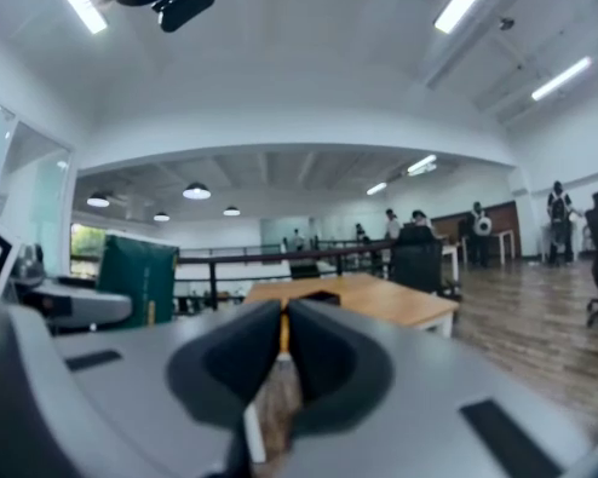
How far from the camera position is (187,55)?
1.505 metres

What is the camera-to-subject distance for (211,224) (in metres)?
6.427

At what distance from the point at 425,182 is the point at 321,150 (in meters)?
5.107

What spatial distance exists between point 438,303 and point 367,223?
6357mm

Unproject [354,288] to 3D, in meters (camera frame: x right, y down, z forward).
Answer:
(0.369, 0.337, 1.214)

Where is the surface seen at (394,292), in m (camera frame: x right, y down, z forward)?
(0.558, 0.325, 1.026)

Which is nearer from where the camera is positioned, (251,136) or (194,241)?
(251,136)

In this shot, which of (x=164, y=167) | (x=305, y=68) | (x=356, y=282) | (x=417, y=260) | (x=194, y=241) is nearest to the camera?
(x=356, y=282)

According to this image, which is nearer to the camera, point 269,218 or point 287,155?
point 287,155

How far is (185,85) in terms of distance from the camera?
1588 millimetres

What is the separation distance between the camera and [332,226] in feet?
22.609

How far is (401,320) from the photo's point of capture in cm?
67.8

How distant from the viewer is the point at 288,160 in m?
5.187

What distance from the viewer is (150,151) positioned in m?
1.533

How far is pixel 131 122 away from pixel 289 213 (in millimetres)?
5615

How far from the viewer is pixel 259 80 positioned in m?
1.718

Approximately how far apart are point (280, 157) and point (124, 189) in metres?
5.285

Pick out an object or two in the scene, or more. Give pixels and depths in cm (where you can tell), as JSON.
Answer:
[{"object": "table", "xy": [378, 300], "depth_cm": 94.3}, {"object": "packet", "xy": [143, 282]}]
